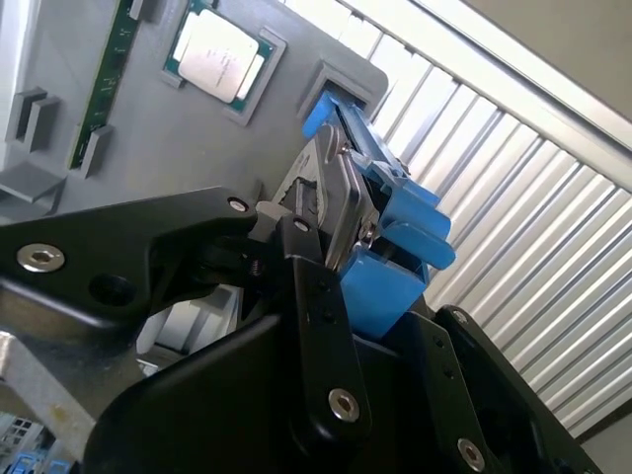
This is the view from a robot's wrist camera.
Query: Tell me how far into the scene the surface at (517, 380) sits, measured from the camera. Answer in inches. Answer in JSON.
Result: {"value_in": 4.0}
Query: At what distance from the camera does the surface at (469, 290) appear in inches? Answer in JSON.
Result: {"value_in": 14.1}
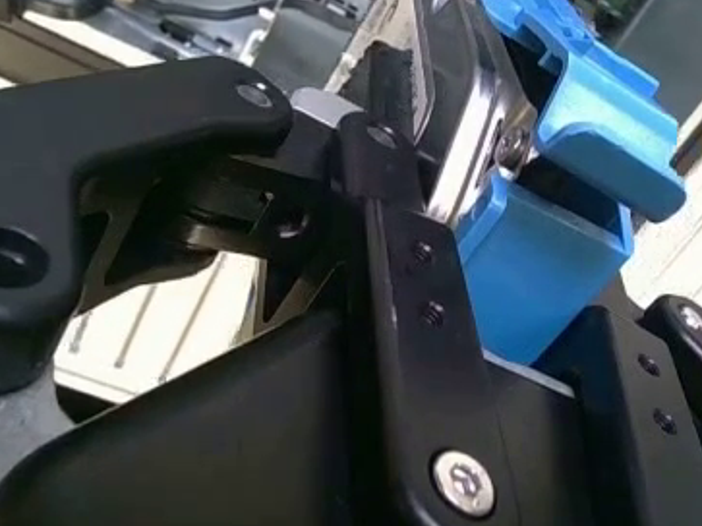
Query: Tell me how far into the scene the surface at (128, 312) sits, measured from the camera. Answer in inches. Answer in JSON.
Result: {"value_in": 26.1}
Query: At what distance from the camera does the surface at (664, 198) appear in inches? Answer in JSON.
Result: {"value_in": 4.3}
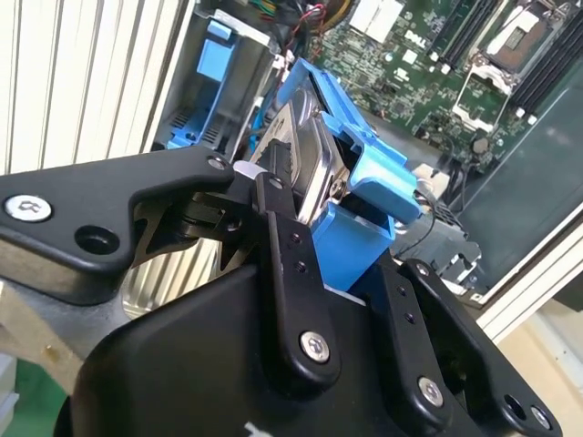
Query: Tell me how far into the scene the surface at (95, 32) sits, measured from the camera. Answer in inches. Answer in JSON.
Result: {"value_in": 15.5}
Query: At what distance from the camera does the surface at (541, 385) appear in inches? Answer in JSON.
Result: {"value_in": 55.0}
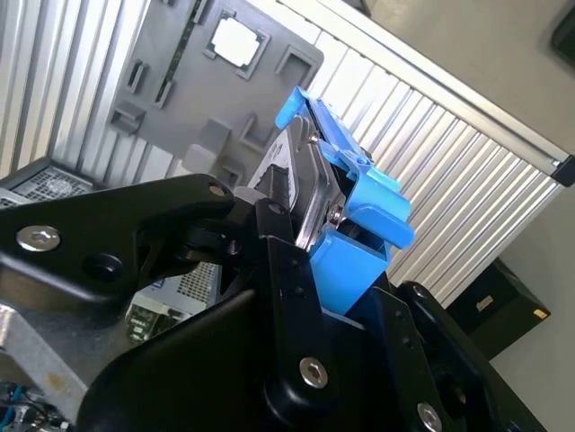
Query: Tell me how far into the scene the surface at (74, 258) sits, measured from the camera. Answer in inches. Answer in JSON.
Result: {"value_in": 2.6}
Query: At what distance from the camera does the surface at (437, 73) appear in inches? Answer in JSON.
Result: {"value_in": 18.5}
